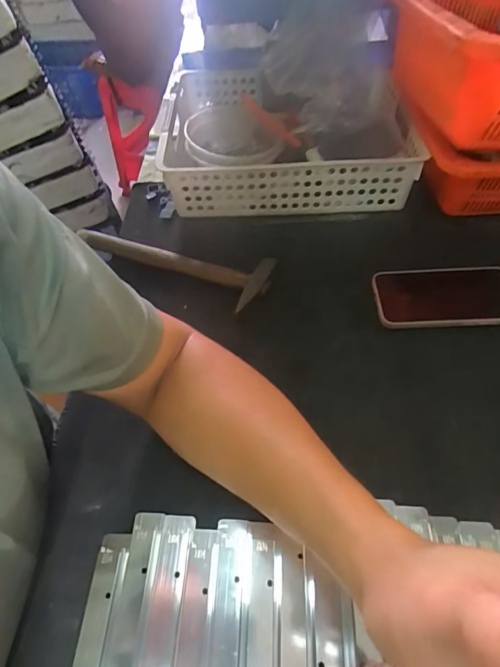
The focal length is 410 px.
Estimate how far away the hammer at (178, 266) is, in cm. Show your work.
Opposite edges: (78, 233), (276, 263)
Real size across the view: about 25.8 cm
Apparent size = sqrt((276 - 78)^2 + (263 - 233)^2) = 200 px
Depth = focal length * real size / apparent size = 410 * 25.8 / 200 = 52.9 cm
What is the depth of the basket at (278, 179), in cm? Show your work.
Opposite edges: (154, 156), (428, 156)
Real size across the view: about 40.7 cm
Apparent size = 428 - 154 = 274 px
Depth = focal length * real size / apparent size = 410 * 40.7 / 274 = 60.9 cm
